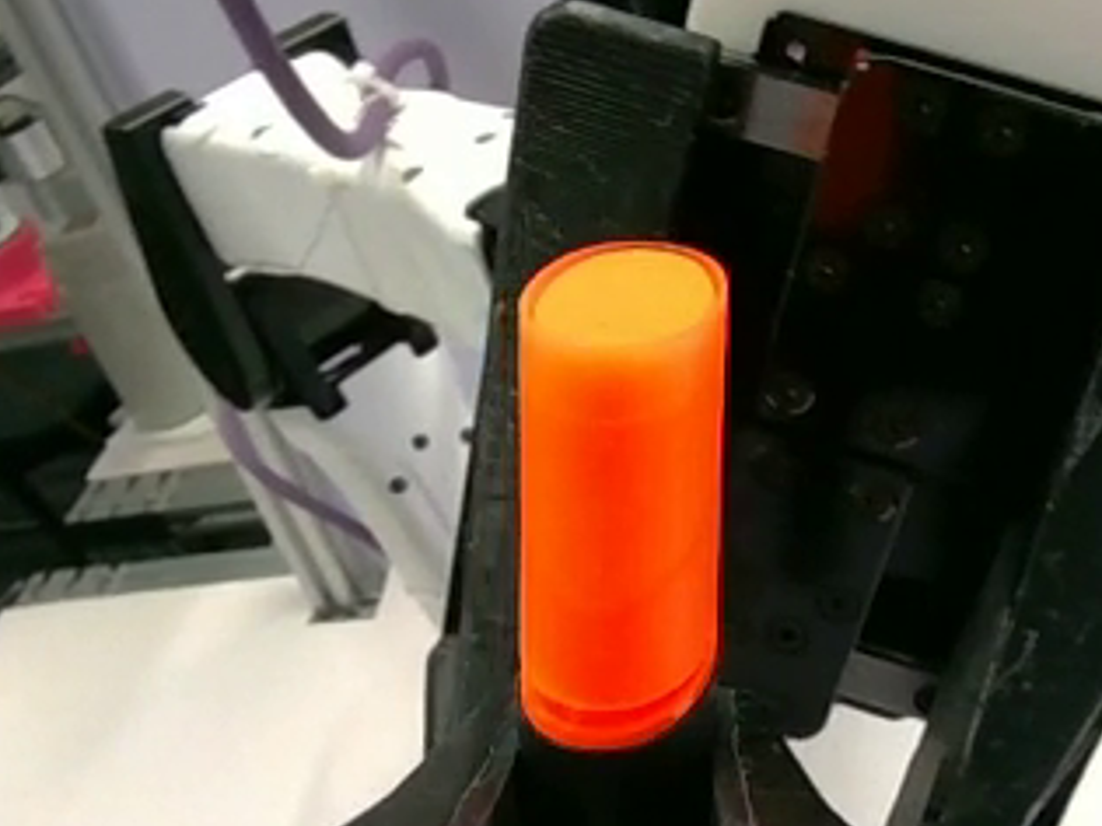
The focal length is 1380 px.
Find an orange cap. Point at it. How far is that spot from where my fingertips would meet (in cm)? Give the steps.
Where the fingertips would meet: pixel (623, 716), depth ≈ 14.9 cm
Orange cap: pixel (620, 372), depth ≈ 9.9 cm
Ahead = object depth - fingertip depth = 9.9 - 14.9 = -5.0 cm
Right of the fingertips ≈ 0.2 cm
Down from the fingertips ≈ -3.1 cm
Straight-line distance = √(ahead² + right² + down²) = √((-5.0)² + 0.2² + (-3.1)²) = 5.9 cm
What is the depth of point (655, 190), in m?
0.162
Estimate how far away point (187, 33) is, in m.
0.715
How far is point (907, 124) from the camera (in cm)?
16.4
